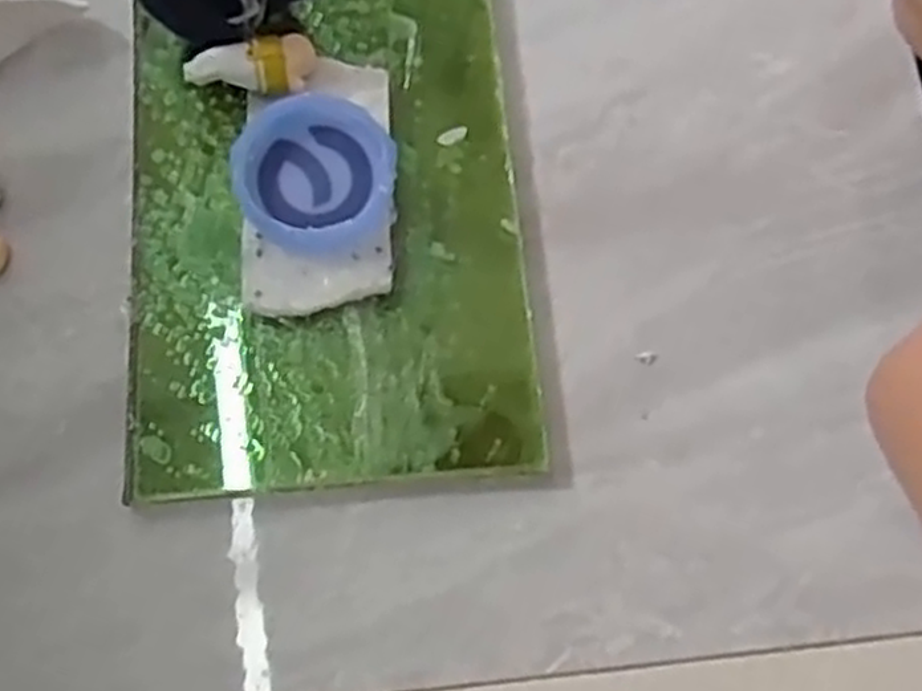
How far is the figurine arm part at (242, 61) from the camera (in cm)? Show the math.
Edge pixels: (184, 79), (317, 58)
Physical span ≈ 2.3 cm
Span in the image = sqrt((317 - 184)^2 + (79 - 58)^2) = 135 px
Focal length ≈ 940 px
Distance from the camera = focal length * physical span / span in the image = 940 * 2.3 / 135 = 16.0 cm
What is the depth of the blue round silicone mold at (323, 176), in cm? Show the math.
Edge pixels: (313, 92), (313, 259)
Physical span ≈ 2.8 cm
Span in the image = 259 - 92 = 167 px
Distance from the camera = focal length * physical span / span in the image = 940 * 2.8 / 167 = 15.8 cm
